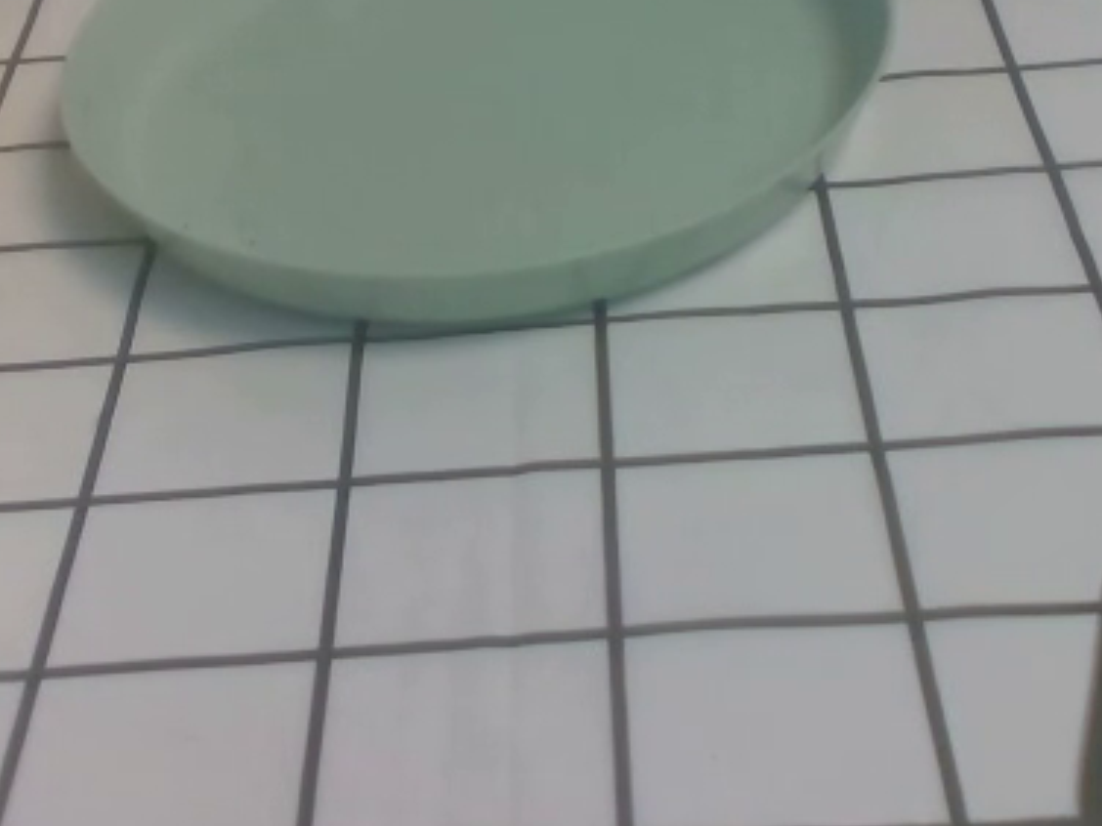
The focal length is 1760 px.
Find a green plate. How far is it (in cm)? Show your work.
Location: (476, 65)
Edges: (68, 135), (893, 28)
Apparent span = √((893 − 68)² + (135 − 28)²) = 832 px
Real span ≈ 18.4 cm
Depth = focal length × real span / apparent span = 1760 × 18.4 / 832 = 38.9 cm
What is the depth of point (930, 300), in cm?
34.8
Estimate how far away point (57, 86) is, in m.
0.435
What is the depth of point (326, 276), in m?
0.334
